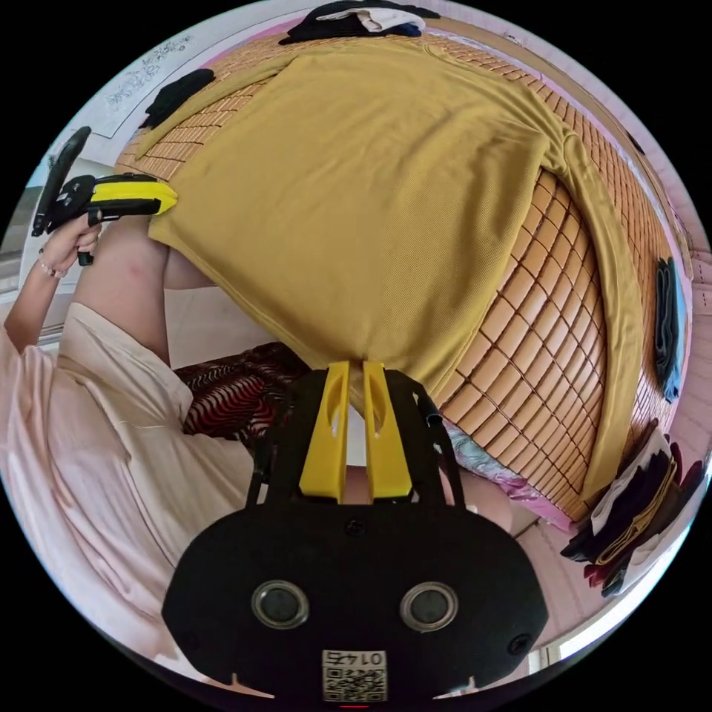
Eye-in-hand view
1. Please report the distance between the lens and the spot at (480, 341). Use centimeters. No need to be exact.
Its depth is about 17 cm.
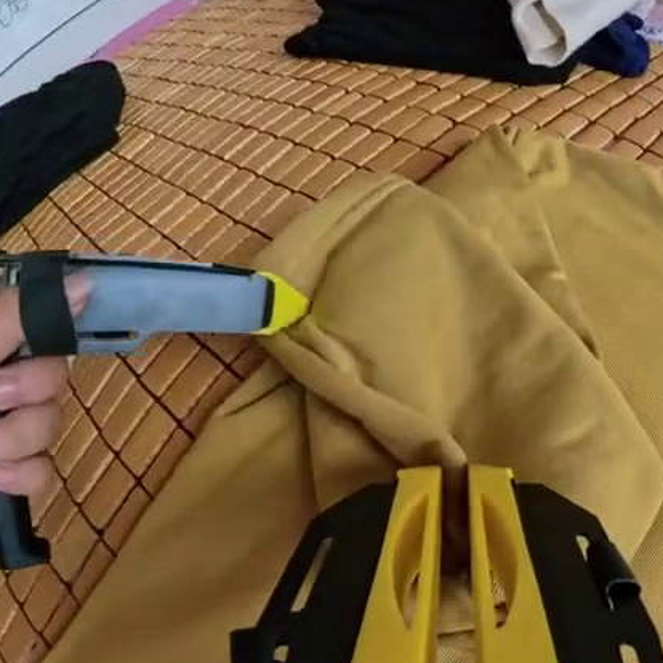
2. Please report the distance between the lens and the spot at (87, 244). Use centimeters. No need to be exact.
Its depth is about 38 cm.
